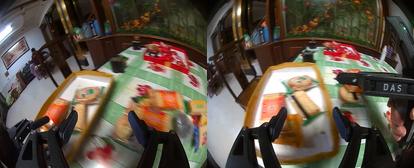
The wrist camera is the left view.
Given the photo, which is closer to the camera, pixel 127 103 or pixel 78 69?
pixel 127 103

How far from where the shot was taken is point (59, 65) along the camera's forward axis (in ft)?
2.610

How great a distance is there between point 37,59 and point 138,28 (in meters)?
3.106

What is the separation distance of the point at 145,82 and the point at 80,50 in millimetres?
2036

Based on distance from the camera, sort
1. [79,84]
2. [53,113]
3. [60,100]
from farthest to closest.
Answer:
[79,84], [60,100], [53,113]

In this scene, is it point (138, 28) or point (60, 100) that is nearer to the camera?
point (60, 100)

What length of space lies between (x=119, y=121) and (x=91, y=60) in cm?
191.5

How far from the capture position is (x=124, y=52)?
0.492 metres

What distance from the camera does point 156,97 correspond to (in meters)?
0.181

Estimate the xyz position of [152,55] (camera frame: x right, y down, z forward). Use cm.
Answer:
(25.7, -15.6, 36.8)

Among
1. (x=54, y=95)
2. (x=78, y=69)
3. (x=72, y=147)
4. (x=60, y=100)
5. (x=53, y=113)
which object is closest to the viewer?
(x=72, y=147)

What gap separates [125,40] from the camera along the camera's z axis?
118.1 centimetres

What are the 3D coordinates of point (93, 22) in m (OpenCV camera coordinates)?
(-0.185, -1.242, 1.311)

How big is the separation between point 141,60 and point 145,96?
24.6cm

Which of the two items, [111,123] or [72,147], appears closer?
[72,147]

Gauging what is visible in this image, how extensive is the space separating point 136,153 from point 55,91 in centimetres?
32.0

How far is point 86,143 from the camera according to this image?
0.162m

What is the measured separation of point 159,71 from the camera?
291 millimetres

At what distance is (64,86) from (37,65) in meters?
2.989

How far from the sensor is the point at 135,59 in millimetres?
399

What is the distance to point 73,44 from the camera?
1924 millimetres

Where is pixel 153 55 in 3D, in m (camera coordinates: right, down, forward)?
(0.267, -0.158, 0.365)

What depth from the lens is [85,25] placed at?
1.304 m
